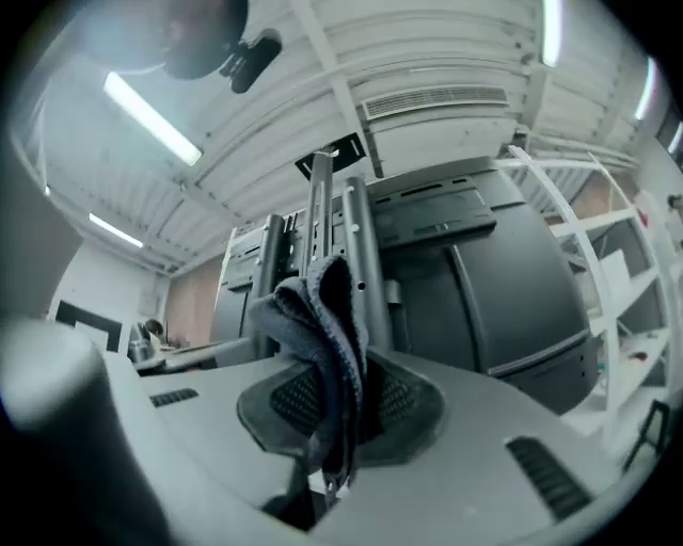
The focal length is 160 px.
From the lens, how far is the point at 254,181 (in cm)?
169.6

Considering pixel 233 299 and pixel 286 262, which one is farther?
pixel 233 299

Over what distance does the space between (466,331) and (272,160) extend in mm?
2070

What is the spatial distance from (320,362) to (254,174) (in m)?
2.206

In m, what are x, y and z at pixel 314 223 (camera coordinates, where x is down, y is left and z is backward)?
(-0.104, 0.070, -0.349)

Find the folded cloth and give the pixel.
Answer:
(319, 320)

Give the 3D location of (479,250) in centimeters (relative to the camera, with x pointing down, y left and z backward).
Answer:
(-4.0, -27.3, -27.1)

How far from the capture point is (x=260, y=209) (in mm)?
2134

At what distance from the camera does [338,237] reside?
312 mm

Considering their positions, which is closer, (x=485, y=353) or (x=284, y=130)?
(x=485, y=353)

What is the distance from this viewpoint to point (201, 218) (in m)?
2.052

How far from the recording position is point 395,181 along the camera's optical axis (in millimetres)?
469

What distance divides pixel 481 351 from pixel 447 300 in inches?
4.23

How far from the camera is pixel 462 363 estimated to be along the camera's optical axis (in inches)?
8.15

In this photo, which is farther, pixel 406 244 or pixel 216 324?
pixel 216 324

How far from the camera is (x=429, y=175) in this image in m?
0.417

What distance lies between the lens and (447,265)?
0.930ft

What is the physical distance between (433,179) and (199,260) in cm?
397.6
